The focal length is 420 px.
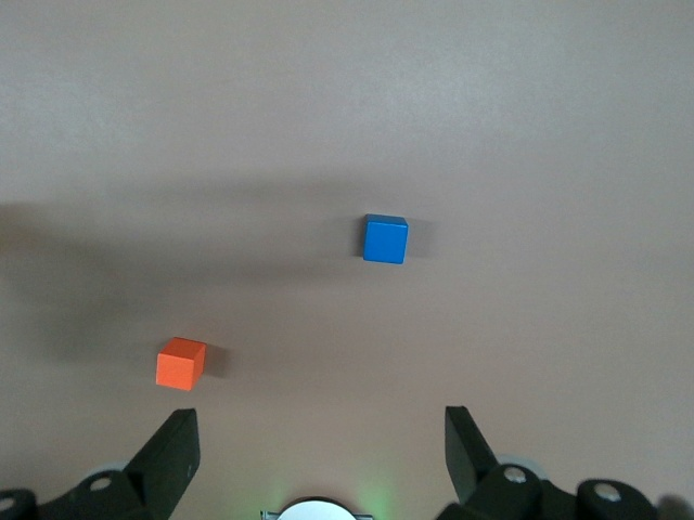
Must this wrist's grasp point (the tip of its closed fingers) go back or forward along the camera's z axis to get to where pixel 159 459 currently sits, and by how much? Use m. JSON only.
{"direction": "back", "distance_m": 0.046}

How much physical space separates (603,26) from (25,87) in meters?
0.693

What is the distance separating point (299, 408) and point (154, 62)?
51.1 centimetres

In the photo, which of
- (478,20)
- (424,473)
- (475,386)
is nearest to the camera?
(478,20)

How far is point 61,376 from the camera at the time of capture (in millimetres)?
636

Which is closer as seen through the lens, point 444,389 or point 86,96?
point 86,96

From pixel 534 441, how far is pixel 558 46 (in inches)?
21.84

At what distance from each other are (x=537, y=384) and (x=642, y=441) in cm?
20.0

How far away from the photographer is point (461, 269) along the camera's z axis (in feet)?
1.854

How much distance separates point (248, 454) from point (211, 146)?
476 millimetres

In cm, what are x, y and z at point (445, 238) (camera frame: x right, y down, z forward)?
(12.6, -3.0, 55.4)

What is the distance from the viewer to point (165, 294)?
59.0 cm

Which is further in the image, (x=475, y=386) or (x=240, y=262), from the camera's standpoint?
(x=475, y=386)

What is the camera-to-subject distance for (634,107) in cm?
49.9

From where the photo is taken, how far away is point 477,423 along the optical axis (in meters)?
0.637

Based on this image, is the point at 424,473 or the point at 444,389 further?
the point at 424,473

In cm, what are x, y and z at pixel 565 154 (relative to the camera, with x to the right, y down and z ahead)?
(26.8, -13.3, 51.7)

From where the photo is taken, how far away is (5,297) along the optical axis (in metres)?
0.599

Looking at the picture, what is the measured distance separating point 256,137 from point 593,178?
0.427m

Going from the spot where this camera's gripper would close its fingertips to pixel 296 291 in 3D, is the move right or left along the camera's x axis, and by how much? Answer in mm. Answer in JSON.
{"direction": "left", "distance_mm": 63}

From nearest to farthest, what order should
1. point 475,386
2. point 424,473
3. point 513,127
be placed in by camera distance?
point 513,127 < point 475,386 < point 424,473

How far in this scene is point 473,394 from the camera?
2.042 ft

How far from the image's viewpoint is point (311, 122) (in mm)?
517

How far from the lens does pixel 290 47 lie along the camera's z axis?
1.615 ft

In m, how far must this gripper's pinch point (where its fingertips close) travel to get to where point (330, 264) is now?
0.410

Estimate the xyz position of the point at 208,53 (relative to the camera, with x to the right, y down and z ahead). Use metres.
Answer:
(-0.168, -0.249, 0.497)

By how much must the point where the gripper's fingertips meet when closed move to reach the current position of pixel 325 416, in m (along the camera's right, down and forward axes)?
(-0.026, 0.178, 0.478)
